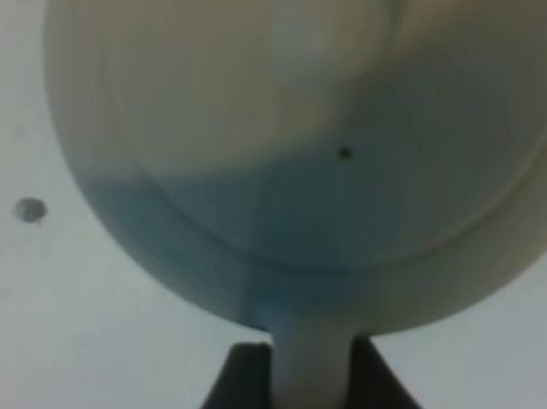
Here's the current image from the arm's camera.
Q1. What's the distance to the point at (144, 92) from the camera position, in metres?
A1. Around 0.157 metres

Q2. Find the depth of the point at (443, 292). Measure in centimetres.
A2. Around 17.0 centimetres

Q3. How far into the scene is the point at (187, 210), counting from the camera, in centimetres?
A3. Around 16.2 centimetres

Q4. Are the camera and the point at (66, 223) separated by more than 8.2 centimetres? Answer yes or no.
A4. Yes

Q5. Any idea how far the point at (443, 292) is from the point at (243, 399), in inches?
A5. Around 3.3 inches

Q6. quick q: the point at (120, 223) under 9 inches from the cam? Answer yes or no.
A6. Yes

